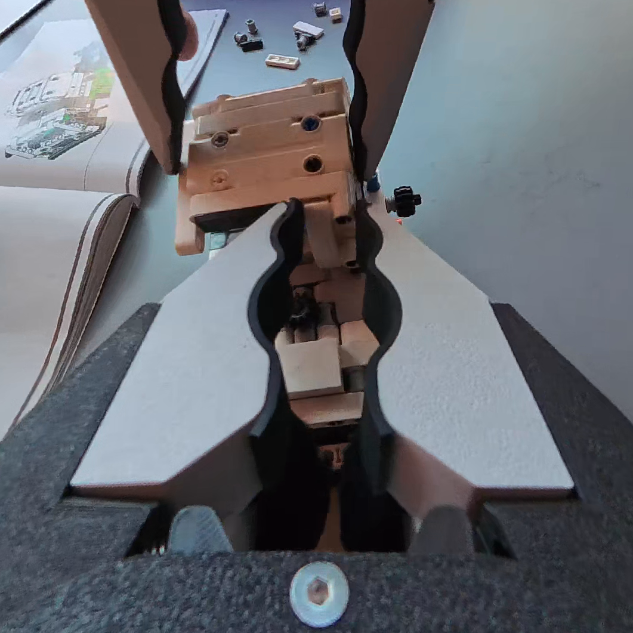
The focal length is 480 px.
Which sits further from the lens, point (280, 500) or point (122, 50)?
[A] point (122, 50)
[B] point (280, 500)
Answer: B
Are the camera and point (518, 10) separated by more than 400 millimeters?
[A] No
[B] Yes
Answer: A
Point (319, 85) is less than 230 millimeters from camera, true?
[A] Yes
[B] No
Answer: A
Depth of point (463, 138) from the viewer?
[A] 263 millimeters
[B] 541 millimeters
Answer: A
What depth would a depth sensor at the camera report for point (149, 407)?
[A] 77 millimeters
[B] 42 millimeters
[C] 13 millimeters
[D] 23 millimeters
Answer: A
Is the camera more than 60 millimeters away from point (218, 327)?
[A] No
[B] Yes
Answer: B
